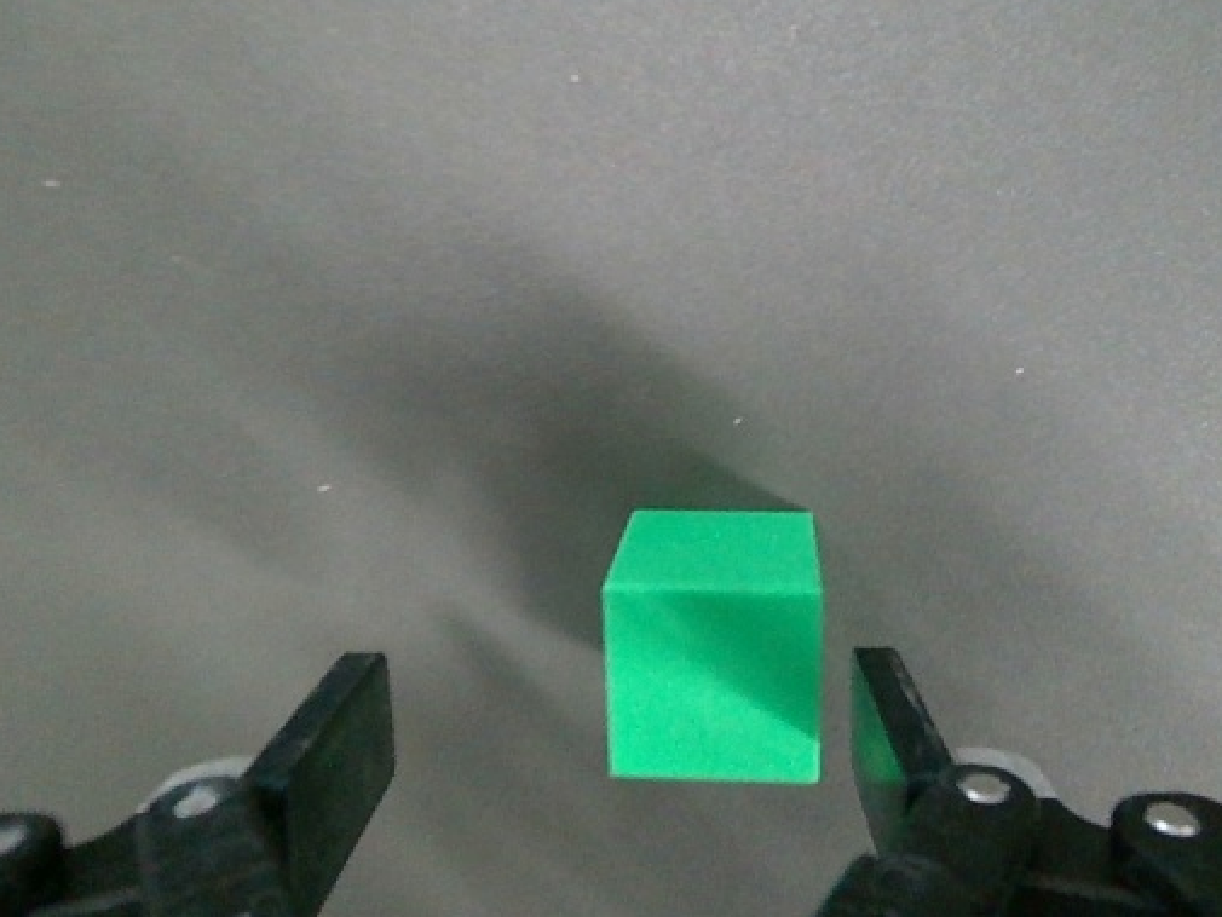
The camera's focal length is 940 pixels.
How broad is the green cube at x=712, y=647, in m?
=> 0.034 metres
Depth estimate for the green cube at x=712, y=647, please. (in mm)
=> 148 millimetres
